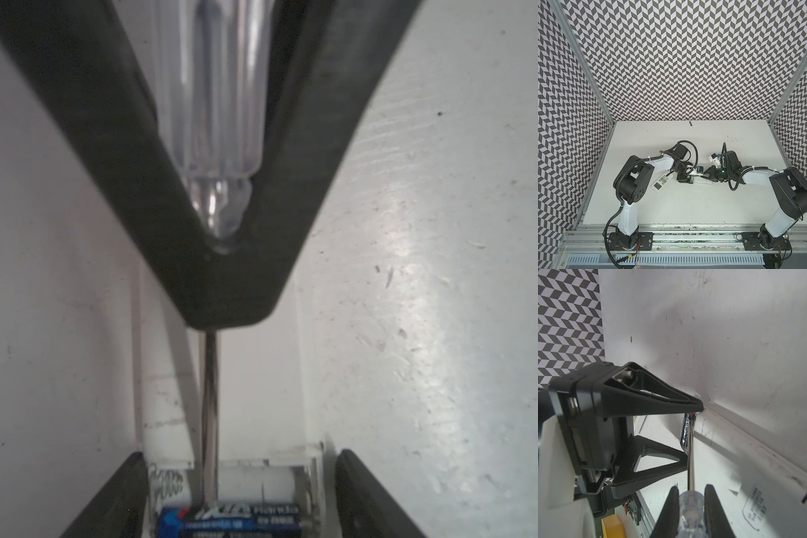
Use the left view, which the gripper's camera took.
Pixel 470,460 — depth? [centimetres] 9.5 centimetres
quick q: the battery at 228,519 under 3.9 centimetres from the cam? No
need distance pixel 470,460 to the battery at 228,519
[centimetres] 7.5 centimetres
